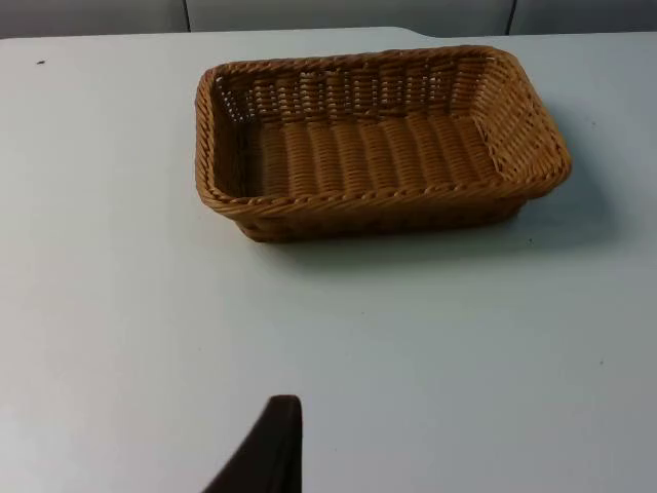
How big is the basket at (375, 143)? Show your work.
Physical span ≈ 29.7 cm
Edges: (196, 156), (558, 130)
Span in the image = √((558 - 196)² + (156 - 130)²) = 363 px
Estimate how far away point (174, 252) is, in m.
0.52
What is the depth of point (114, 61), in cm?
70.4
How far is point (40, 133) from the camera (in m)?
0.62
